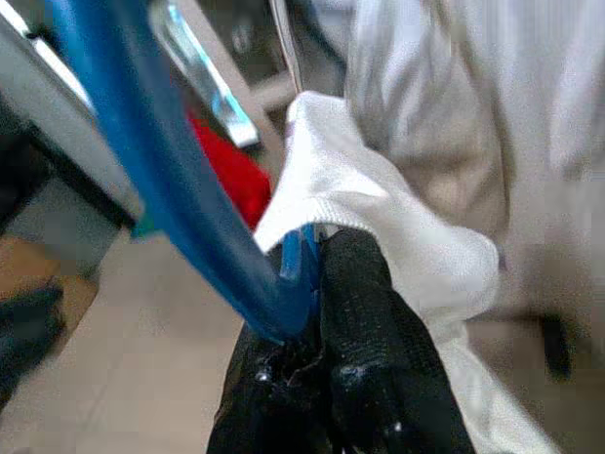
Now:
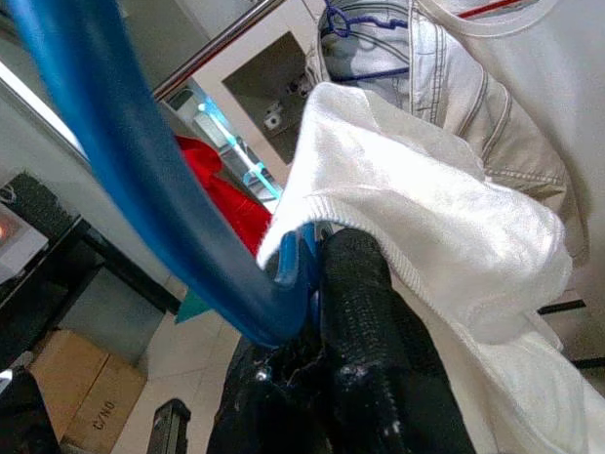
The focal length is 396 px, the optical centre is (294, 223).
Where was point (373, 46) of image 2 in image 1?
out of view
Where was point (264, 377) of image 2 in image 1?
on the gripper
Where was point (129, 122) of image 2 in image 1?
on the gripper
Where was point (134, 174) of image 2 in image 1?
on the gripper
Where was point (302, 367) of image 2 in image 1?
on the gripper
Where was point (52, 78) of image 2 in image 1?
on the gripper
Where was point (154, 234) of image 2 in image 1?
on the gripper
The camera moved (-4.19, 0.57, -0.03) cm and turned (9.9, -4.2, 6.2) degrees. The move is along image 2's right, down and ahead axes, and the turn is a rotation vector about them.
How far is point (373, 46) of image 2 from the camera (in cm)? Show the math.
Same point in image 1: out of view, so can't triangulate
Depth by eye ~ 51.6 cm
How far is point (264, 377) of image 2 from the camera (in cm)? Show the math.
Same point in image 1: it moves with the camera, so can't triangulate
Depth by eye ~ 5.9 cm
